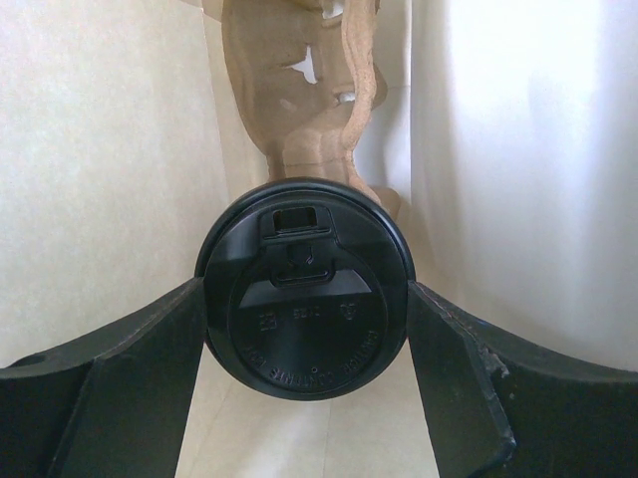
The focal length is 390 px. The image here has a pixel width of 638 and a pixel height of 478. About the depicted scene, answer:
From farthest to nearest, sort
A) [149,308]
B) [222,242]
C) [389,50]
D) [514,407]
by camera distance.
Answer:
[389,50] > [222,242] > [149,308] > [514,407]

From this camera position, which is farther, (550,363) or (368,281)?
(368,281)

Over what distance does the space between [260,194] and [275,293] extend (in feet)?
0.117

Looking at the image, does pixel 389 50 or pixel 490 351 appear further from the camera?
pixel 389 50

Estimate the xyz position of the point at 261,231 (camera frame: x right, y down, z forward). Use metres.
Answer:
(-0.017, -0.004, 0.136)

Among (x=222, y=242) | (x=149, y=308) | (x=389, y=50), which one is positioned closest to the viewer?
(x=149, y=308)

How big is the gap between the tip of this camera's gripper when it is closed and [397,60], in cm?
16.1

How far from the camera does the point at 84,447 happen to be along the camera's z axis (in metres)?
0.067

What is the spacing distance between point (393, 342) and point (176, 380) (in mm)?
75

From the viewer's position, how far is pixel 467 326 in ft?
0.318

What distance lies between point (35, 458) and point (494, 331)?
0.310 ft

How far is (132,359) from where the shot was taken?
8.3cm

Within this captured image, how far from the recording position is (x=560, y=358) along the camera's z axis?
0.079 m

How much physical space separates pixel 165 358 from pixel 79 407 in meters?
0.038

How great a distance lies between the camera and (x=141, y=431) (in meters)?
0.088

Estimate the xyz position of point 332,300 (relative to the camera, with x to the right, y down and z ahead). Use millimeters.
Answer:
(8, 21, 142)

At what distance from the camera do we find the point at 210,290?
141 millimetres

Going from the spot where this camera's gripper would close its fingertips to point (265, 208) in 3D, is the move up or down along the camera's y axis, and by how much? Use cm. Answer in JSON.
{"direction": "up", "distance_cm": 3.0}

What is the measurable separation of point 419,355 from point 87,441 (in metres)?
0.096

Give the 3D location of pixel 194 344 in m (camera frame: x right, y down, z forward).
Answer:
(-0.038, 0.033, 0.128)

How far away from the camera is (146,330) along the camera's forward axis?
9.3 centimetres

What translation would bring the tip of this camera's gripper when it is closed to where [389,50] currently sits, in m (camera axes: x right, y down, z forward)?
(0.048, -0.133, 0.082)

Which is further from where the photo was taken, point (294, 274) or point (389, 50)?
point (389, 50)

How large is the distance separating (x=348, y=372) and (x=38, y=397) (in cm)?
10.9

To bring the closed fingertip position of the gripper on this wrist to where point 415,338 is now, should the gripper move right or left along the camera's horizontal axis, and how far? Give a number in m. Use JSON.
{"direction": "right", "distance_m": 0.037}

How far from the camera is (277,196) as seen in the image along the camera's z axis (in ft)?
0.448

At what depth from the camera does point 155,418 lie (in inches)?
3.77
